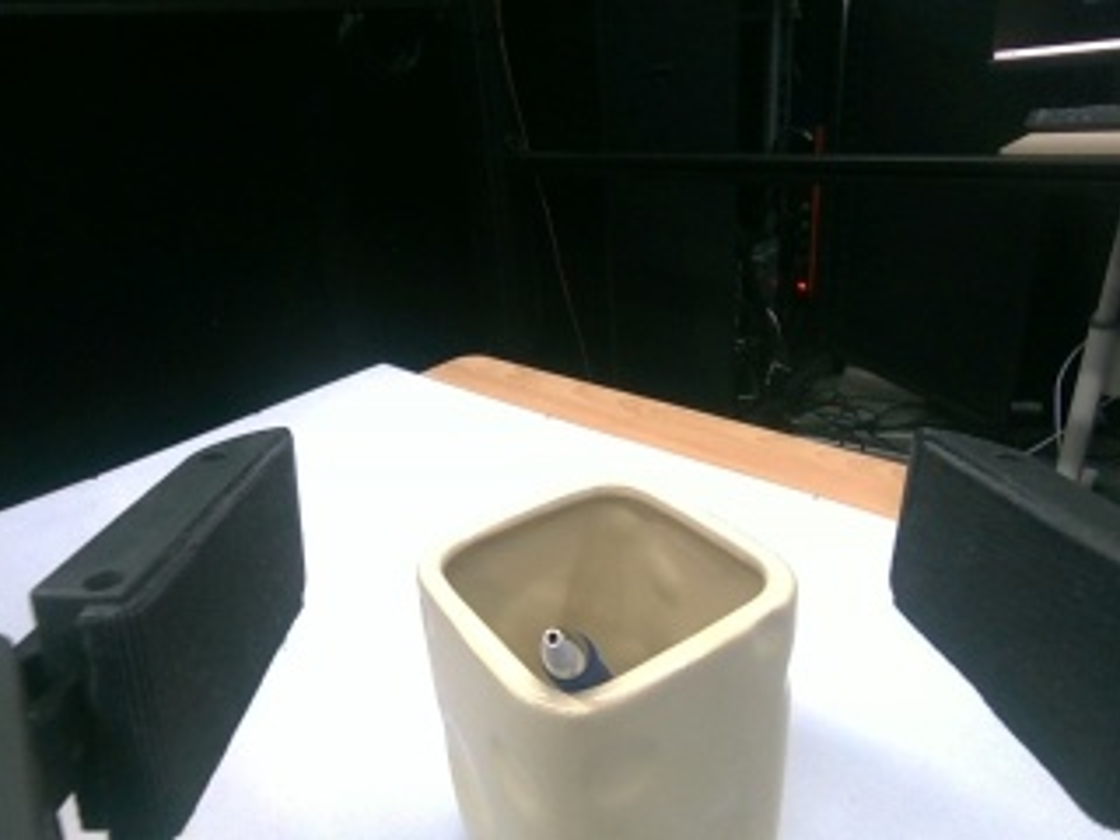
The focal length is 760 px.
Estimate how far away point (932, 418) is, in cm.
187.6
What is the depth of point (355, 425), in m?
0.56
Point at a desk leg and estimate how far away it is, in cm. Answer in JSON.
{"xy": [1104, 337], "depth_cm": 133.4}
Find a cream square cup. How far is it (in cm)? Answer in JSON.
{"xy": [645, 757], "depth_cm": 16.8}
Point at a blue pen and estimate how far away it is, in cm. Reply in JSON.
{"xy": [575, 670], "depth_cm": 15.9}
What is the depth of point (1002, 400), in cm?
157.0
